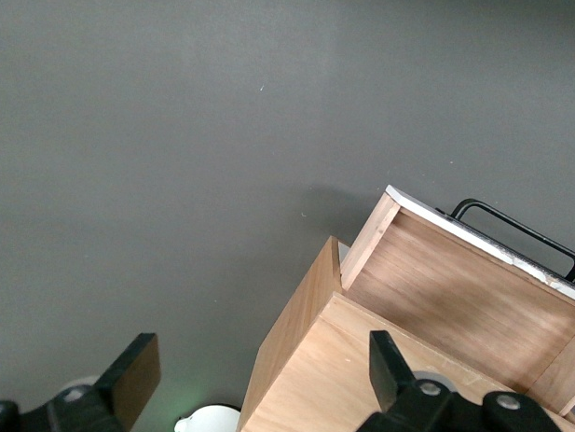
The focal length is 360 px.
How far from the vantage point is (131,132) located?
0.577 metres

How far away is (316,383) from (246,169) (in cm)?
32.7

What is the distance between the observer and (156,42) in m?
0.537

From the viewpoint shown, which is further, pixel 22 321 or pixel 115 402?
pixel 22 321

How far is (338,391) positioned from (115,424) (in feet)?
1.233

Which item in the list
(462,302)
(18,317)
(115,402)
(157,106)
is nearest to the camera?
(115,402)

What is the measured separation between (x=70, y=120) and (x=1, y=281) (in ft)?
1.147

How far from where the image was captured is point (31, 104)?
582 mm

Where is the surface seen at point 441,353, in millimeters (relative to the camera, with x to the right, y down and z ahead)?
(171, 152, 397)

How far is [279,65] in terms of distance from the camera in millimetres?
529

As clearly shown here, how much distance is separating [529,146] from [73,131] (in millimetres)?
708

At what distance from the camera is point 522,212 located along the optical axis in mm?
549

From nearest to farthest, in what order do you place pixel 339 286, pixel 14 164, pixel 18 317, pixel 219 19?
pixel 339 286
pixel 219 19
pixel 14 164
pixel 18 317

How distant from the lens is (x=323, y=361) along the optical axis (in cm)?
40.8

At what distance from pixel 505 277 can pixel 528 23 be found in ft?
1.118

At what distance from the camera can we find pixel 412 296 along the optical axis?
0.466 meters

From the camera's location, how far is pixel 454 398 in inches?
4.03

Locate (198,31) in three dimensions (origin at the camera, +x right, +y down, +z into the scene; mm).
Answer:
(-131, -270, 527)

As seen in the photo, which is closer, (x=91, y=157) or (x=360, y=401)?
(x=360, y=401)

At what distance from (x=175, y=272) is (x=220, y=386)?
0.245 m

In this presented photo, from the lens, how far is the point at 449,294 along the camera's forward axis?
18.14 inches

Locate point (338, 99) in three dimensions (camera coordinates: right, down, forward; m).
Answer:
(0.076, -0.172, 0.533)
